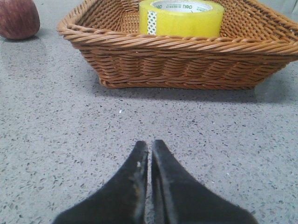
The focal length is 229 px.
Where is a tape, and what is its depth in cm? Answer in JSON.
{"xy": [181, 18], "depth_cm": 26.1}
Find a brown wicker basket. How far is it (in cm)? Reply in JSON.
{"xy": [186, 61], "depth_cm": 21.3}
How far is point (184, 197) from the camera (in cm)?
6.3
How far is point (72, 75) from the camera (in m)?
0.269
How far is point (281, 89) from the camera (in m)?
0.263
